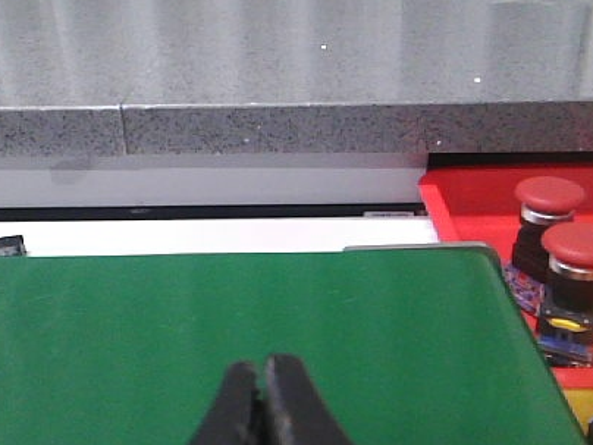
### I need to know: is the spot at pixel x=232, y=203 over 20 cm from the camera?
yes

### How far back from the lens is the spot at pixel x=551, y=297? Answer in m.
0.384 m

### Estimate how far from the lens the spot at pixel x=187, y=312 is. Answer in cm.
33.1 cm

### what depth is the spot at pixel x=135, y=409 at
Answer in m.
0.275 m

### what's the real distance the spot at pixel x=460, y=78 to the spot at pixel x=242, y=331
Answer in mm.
317 mm

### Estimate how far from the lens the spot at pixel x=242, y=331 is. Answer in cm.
31.8 cm

